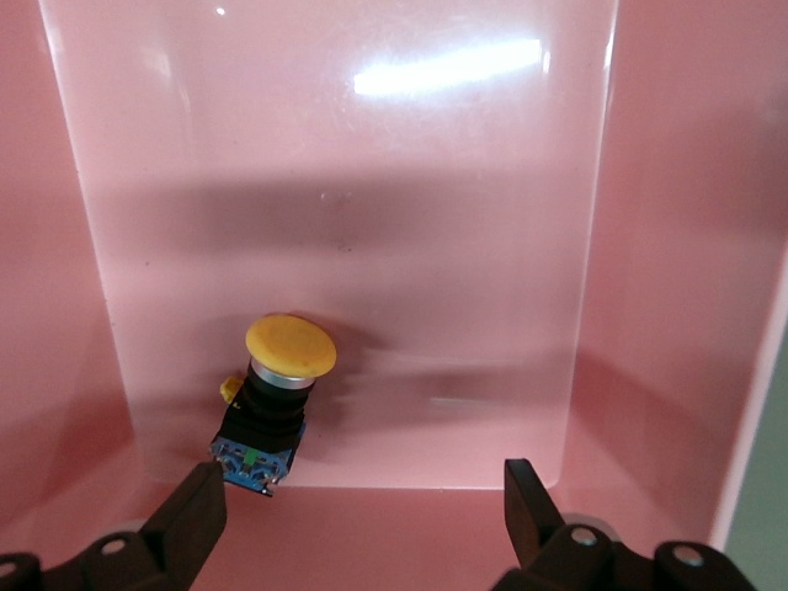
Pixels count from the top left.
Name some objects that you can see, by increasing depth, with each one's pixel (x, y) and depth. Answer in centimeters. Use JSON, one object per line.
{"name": "yellow push button switch", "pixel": [292, 346], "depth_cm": 20.1}
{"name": "pink plastic bin", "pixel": [552, 234], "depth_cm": 20.3}

